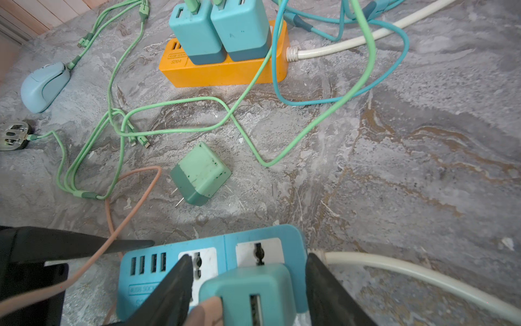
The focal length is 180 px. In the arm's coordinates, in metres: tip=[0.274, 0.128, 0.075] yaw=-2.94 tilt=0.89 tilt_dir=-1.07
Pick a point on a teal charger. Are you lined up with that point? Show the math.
Teal charger: at (247, 291)
Going straight down, the gripper lands at: (251, 264)
Offset right in the picture ≈ 0.001 m
Offset up in the picture ≈ -0.009 m
Picture right, in the arm's axes = (cos(yaw), sin(yaw)) = (cos(-2.94), sin(-2.94)) = (-0.980, -0.200)
Picture up, in the arm's axes = (-sin(yaw), cos(yaw)) = (0.200, -0.980)
Move = offset right × picture right + offset up × picture up = 0.001 × (-0.980, -0.200) + (-0.009) × (0.200, -0.980) = (-0.003, 0.009) m
Target = tip + move = (0.274, 0.128) + (-0.003, 0.009) = (0.271, 0.137) m
Length of the move = √((-0.003)² + 0.009²) = 0.009 m
Lined up (within 0.02 m)? 0.009 < 0.02, so yes
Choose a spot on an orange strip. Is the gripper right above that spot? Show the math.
Orange strip: at (225, 71)
Going straight down, the gripper lands at: (251, 264)
Offset right in the picture ≈ -0.045 m
Offset up in the picture ≈ 0.175 m
Picture right, in the arm's axes = (cos(yaw), sin(yaw)) = (cos(-2.94), sin(-2.94)) = (-0.980, -0.200)
Picture up, in the arm's axes = (-sin(yaw), cos(yaw)) = (0.200, -0.980)
Move = offset right × picture right + offset up × picture up = -0.045 × (-0.980, -0.200) + 0.175 × (0.200, -0.980) = (0.079, -0.162) m
Target = tip + move = (0.274, 0.128) + (0.079, -0.162) = (0.353, -0.034) m
Length of the move = √(0.079² + (-0.162)²) = 0.180 m
Lined up (within 0.02 m)? 0.180 ≥ 0.02, so no
